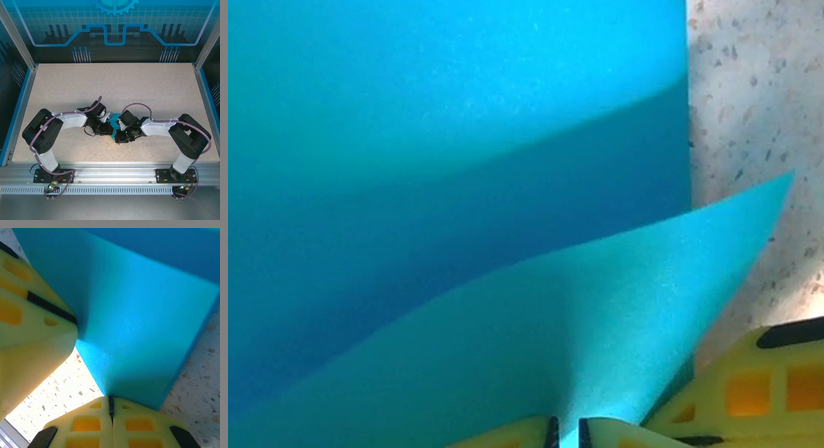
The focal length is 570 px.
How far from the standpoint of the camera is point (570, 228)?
0.090 metres

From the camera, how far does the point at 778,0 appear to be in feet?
0.351

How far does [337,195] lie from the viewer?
0.225 feet

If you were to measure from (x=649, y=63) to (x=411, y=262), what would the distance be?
1.93 inches

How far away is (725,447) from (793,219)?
0.059 metres

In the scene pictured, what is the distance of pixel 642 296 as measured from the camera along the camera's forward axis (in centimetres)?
9.4

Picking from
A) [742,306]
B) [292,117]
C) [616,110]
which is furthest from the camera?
[742,306]

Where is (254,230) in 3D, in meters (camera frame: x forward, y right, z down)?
(0.065, -0.030, 0.001)

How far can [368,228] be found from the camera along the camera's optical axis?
0.072 metres

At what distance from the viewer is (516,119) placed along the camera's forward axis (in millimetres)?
80

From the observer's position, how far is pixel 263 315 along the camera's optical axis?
68mm

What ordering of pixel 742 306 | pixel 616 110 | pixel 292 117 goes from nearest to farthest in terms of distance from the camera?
pixel 292 117, pixel 616 110, pixel 742 306

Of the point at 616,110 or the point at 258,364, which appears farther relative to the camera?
the point at 616,110

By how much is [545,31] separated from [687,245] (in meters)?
0.042

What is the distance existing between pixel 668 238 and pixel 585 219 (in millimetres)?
14

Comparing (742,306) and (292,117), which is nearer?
(292,117)

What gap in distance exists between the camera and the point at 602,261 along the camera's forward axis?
0.088m

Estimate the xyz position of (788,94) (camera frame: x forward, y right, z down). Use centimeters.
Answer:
(11.8, 5.6, -2.8)

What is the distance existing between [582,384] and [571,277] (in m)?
0.020

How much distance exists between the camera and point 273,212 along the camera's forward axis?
66mm

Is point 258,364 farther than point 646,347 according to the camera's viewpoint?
No

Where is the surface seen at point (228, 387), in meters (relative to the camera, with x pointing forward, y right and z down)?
(0.068, -0.035, 0.019)

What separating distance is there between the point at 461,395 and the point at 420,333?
0.041 feet
